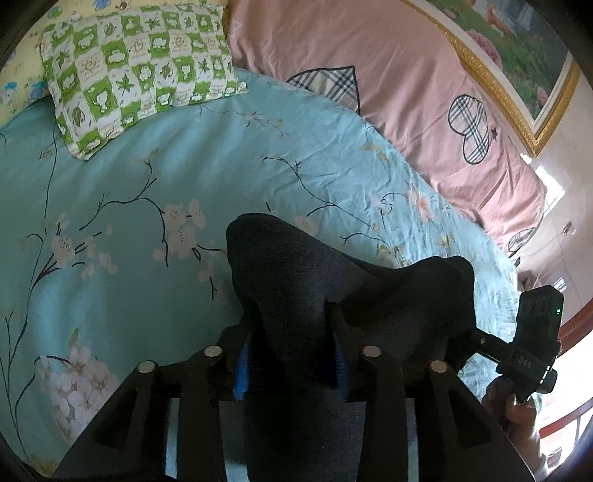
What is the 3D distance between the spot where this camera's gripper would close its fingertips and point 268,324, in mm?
36

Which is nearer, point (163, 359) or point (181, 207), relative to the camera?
point (163, 359)

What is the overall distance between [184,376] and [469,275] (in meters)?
0.24

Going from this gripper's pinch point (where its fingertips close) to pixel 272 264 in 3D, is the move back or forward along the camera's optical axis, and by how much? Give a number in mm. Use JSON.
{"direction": "back", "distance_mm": 22}

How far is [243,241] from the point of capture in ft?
0.39

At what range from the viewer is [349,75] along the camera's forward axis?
1.220 ft

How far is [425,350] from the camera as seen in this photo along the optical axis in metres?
0.13

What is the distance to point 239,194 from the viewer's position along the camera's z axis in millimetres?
223

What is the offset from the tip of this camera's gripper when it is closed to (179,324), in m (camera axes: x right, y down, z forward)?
(-0.073, 0.014, 0.001)

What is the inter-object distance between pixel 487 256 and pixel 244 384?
28.26 inches

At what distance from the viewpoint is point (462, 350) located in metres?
0.15

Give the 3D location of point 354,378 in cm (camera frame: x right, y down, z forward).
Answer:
(2.1, 4.3, 6.6)

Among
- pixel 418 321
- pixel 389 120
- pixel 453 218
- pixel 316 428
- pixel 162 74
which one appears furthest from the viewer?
pixel 453 218

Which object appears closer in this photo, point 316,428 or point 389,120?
point 316,428

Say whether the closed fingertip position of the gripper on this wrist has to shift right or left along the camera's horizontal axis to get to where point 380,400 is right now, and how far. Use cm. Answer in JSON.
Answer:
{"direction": "right", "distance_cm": 2.6}

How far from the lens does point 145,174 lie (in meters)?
0.18

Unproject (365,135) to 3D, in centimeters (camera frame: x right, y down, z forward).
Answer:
(15.7, -24.5, 42.7)

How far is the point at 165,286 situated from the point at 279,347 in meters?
0.10

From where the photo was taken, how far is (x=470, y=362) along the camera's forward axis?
22.7 centimetres

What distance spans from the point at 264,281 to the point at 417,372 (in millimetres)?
78

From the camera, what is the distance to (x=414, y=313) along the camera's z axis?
0.454 ft

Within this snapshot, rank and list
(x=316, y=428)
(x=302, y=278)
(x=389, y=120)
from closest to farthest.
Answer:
(x=316, y=428) → (x=302, y=278) → (x=389, y=120)

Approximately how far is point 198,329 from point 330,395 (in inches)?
3.78

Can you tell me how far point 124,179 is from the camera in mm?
166

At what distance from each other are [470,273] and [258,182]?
9.61 inches

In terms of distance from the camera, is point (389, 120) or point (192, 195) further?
point (389, 120)

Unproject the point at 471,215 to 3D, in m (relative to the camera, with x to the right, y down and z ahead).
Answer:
(0.558, -0.109, 0.544)
